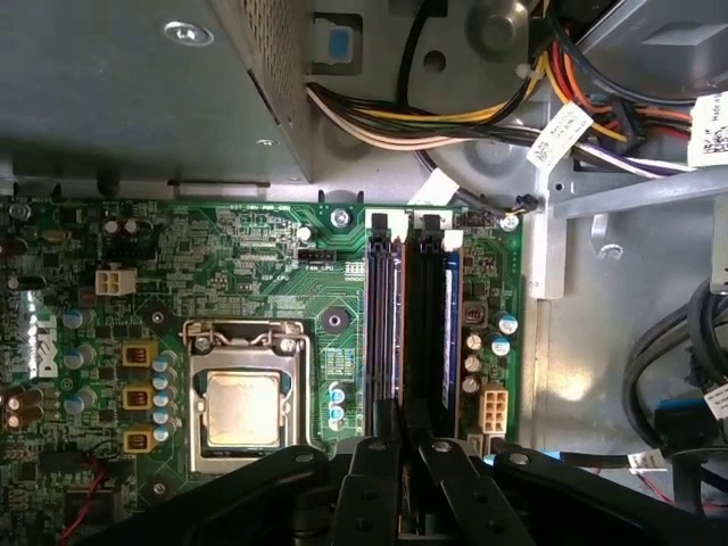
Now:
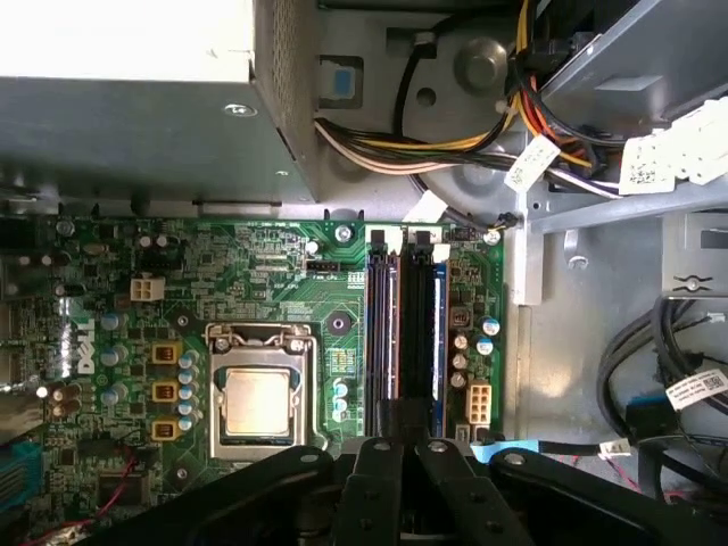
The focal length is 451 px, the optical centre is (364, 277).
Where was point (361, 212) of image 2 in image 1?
[360, 193]
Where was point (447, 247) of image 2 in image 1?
[459, 233]
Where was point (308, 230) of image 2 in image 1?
[300, 214]
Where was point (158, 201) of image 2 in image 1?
[129, 182]
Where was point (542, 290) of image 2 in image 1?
[564, 282]
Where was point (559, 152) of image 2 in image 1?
[591, 123]
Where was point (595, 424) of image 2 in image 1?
[619, 431]
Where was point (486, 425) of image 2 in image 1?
[501, 435]
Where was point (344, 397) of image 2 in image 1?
[341, 404]
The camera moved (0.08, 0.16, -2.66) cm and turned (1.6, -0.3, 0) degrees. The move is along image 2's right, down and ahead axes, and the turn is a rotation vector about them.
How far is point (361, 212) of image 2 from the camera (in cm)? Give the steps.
Match in image 1: (360, 193)
Lens distortion: small
With the camera's turn undone = (360, 193) rotated by (-1.6, 0.3, 0) degrees = (362, 206)
Parallax in y = 206 - 212 = -6 px, too small to triangulate
Depth by eye ~ 22.7 cm
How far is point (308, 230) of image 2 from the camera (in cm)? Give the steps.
Match in image 1: (300, 214)
Lens distortion: small
With the camera's turn undone = (300, 214) rotated by (-1.6, 0.3, 0) degrees = (303, 227)
Parallax in x = 303 - 308 = -5 px, too small to triangulate
Depth by eye ~ 21.8 cm
